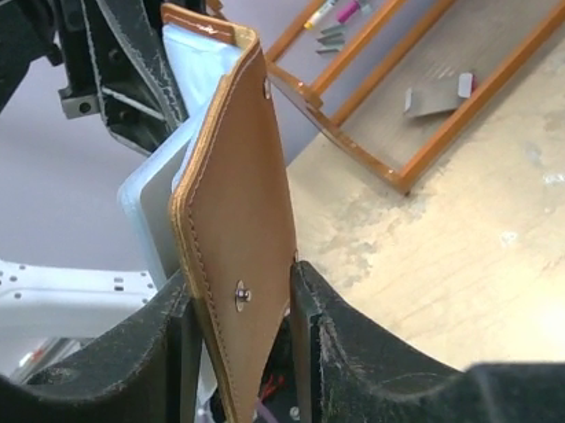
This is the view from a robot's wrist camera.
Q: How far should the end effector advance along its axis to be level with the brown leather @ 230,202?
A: Approx. 0.8 centimeters.
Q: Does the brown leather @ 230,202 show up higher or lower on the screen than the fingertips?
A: Higher.
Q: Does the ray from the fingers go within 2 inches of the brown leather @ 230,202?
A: Yes.
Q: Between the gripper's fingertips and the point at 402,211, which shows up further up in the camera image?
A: The point at 402,211.
